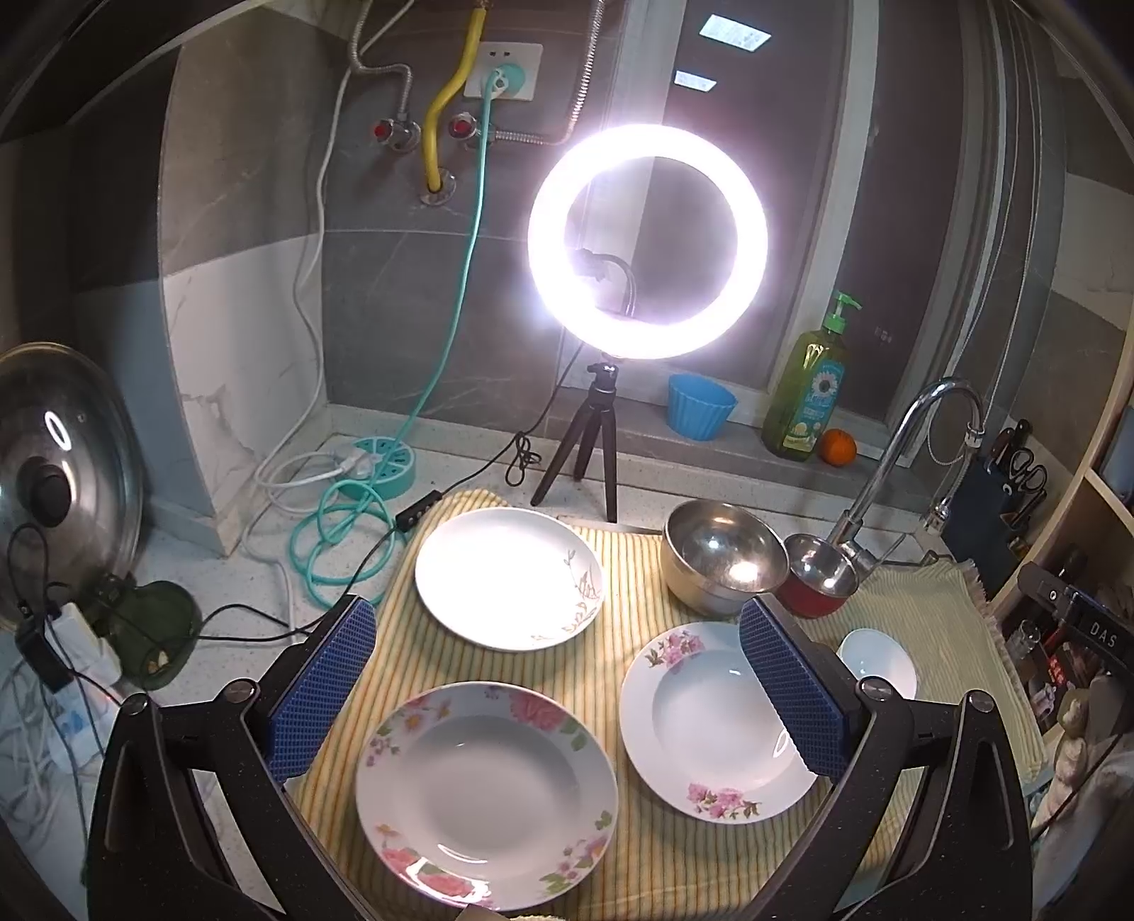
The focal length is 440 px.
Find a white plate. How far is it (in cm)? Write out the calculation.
Location: (509, 580)
Edges: (415, 579), (604, 579)
Apparent size = 604 − 415 = 189 px
Actual size ≈ 18.0 cm
Depth = focal length × actual size / apparent size = 440 × 18.0 / 189 = 41.9 cm
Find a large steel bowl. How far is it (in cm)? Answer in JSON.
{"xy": [722, 555], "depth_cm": 45.7}
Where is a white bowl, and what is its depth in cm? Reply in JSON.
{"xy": [872, 654], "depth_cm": 34.4}
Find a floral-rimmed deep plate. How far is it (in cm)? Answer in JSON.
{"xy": [486, 794], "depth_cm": 24.8}
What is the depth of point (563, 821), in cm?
23.3
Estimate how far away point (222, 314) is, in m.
0.333
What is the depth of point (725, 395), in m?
0.646
